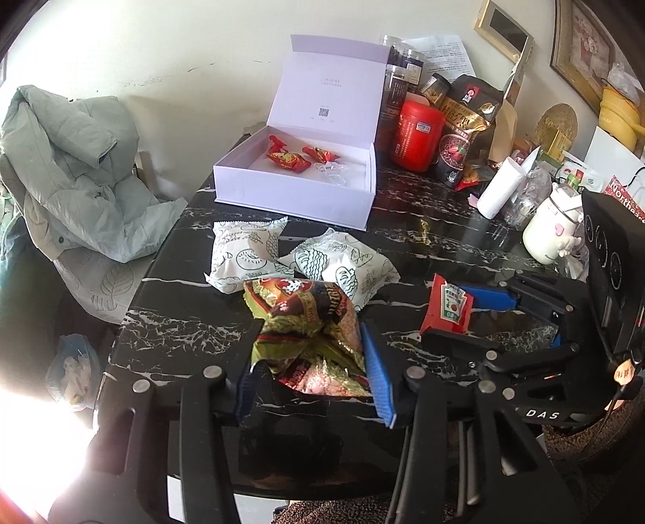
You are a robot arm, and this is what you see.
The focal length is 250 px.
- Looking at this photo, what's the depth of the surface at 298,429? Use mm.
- 159 millimeters
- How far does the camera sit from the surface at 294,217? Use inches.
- 13.3 inches
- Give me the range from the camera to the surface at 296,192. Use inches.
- 12.3 inches
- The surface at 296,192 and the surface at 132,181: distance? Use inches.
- 29.1 inches
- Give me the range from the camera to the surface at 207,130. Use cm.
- 66.3 centimeters
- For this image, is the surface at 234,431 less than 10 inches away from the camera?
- yes
